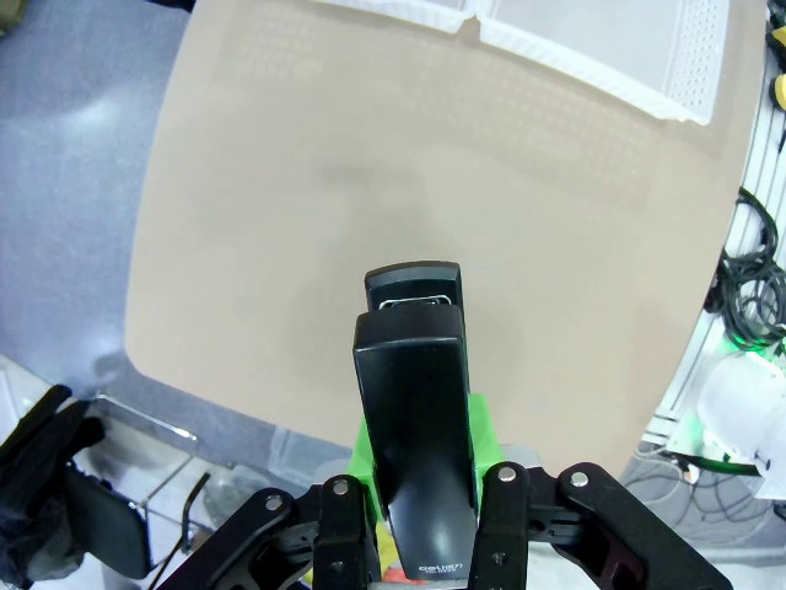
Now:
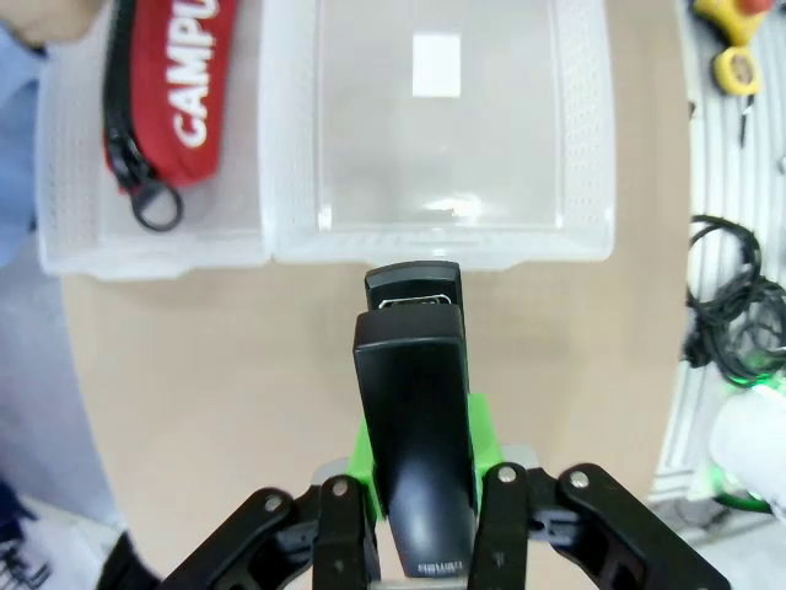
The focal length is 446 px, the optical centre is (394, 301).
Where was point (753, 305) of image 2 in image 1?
[761, 283]
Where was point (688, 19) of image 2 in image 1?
[765, 43]
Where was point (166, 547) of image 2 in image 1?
[166, 325]
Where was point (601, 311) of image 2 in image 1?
[674, 190]
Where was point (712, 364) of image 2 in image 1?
[721, 315]
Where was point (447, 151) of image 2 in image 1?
[597, 25]
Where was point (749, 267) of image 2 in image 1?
[765, 248]
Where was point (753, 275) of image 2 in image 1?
[767, 256]
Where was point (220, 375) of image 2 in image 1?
[336, 128]
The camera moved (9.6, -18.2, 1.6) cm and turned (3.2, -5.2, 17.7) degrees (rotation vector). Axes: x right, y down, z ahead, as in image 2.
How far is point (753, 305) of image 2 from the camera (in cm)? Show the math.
Same point in image 1: (761, 283)
Lens distortion: too large to triangulate
Estimated depth ≈ 43.9 cm
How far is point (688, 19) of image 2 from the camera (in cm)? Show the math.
Same point in image 1: (765, 43)
Lens distortion: too large to triangulate
Estimated depth ≈ 38.3 cm
